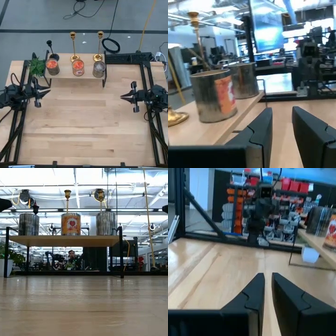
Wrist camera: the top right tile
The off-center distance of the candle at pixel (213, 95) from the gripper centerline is 0.104 meters left.
